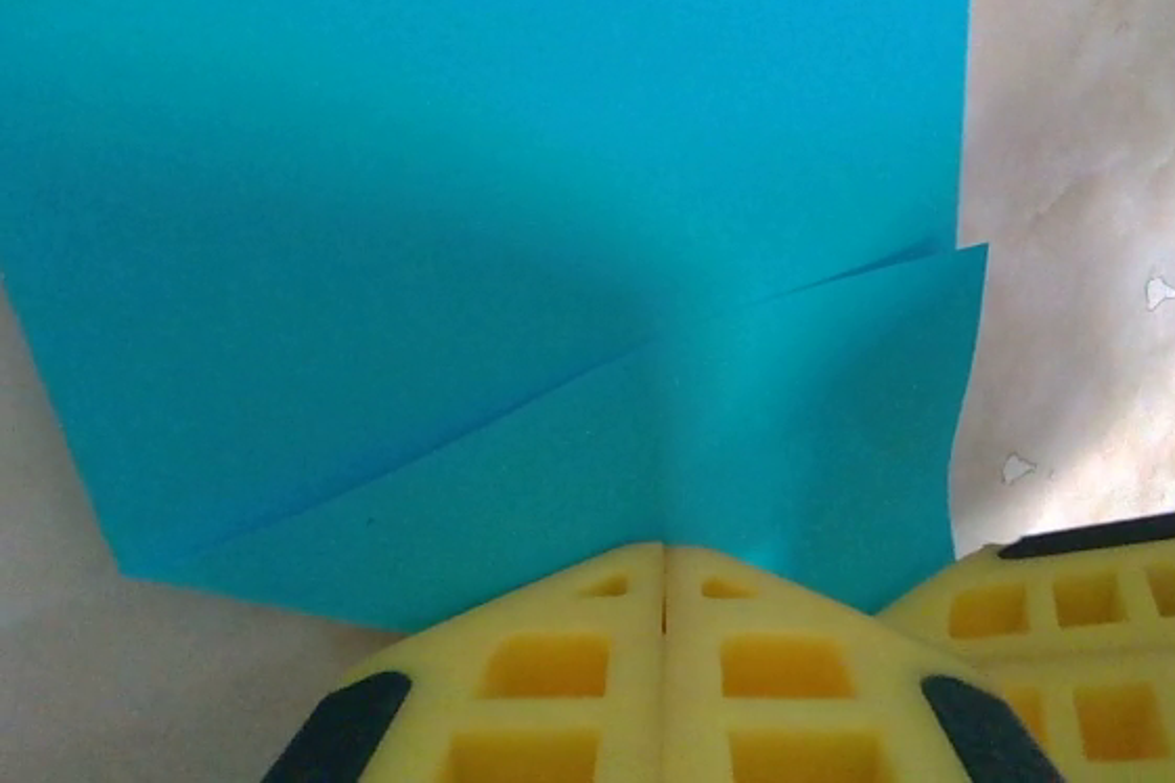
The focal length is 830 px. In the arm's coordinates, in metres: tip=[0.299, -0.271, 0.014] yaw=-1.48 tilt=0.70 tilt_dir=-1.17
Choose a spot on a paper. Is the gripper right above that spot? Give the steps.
Paper: at (422, 97)
Going straight down, the gripper lands at: (660, 586)
Error right in the picture ≈ -0.025 m
Error up in the picture ≈ 0.055 m
Picture right, in the arm's axes = (cos(yaw), sin(yaw)) = (cos(-1.48), sin(-1.48)) = (0.091, -0.996)
Picture up, in the arm's axes = (-sin(yaw), cos(yaw)) = (0.996, 0.091)
Move = error right * picture right + error up * picture up = -0.025 * (0.091, -0.996) + 0.055 * (0.996, 0.091) = (0.053, 0.030) m
Target = tip + move = (0.299, -0.271) + (0.053, 0.030) = (0.352, -0.241) m
Distance to move = sqrt(0.053^2 + 0.030^2) = 0.061 m
Lined up (within 0.02 m)? 0.061 >= 0.02, so no
